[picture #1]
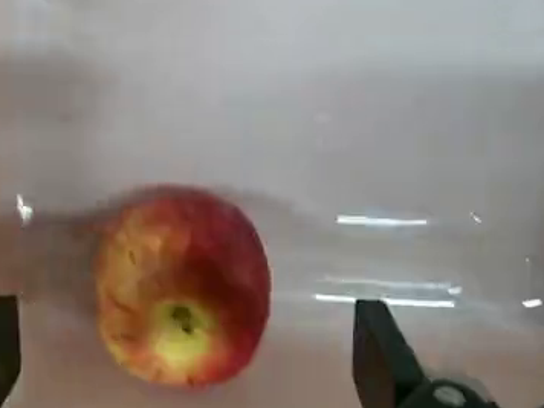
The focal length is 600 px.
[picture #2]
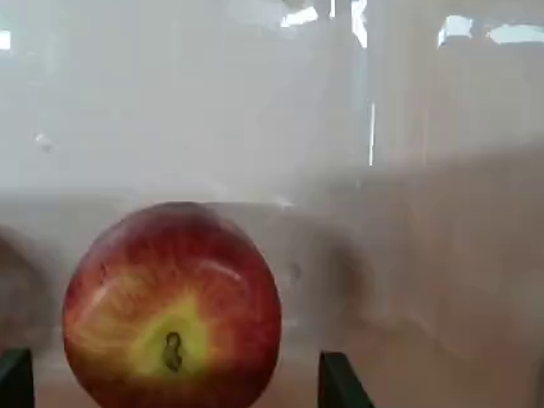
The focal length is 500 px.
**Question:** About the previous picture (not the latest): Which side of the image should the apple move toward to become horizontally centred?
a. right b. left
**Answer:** a

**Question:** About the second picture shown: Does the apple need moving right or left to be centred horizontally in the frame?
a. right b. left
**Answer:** a

